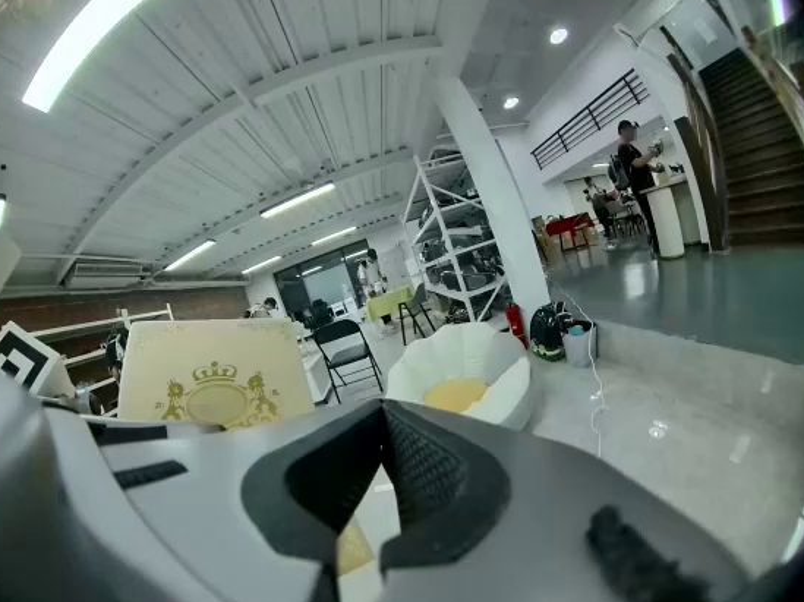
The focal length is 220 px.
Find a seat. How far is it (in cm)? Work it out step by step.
Pixel: (346, 328)
Edges: (327, 366), (370, 351)
Apparent size = √((370 − 327)² + (366 − 351)²) = 46 px
Real size ≈ 45.8 cm
Depth = focal length × real size ÷ apparent size = 220 × 45.8 ÷ 46 = 219.0 cm
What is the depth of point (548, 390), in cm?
121.1
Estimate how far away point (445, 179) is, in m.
2.371
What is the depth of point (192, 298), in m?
4.728
